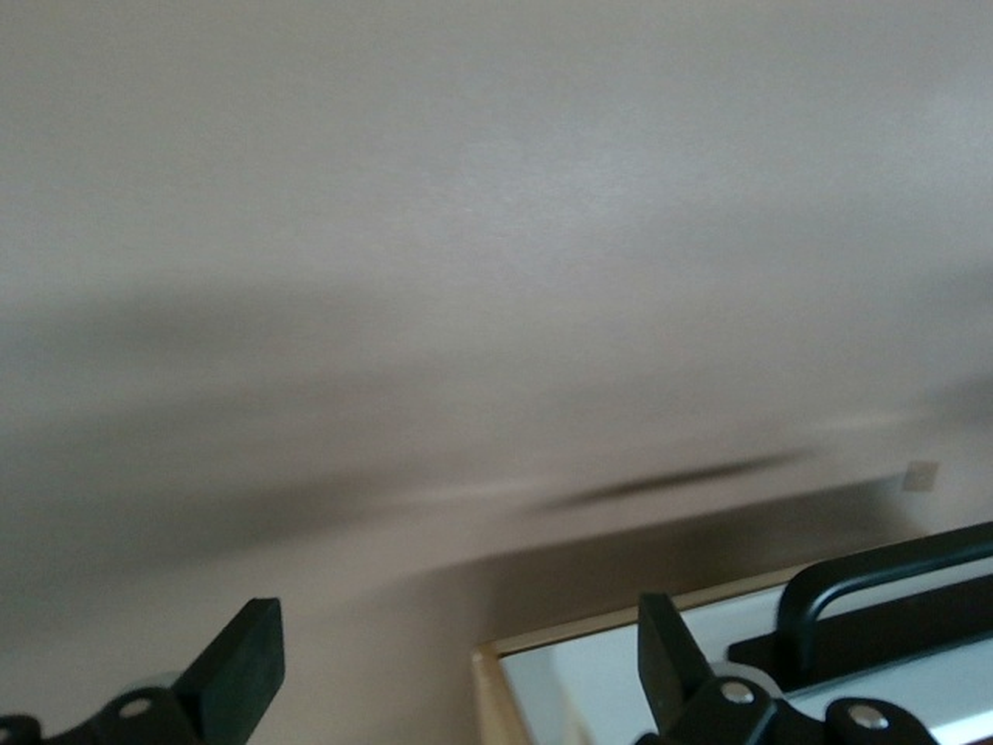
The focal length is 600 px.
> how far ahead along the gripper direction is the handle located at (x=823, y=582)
The handle located at (x=823, y=582) is 87 millimeters ahead.
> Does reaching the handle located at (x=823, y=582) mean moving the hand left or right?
Pretty sure it's right.
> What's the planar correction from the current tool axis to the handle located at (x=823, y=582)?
You'd move 147 millimeters to the right and 32 millimeters down.
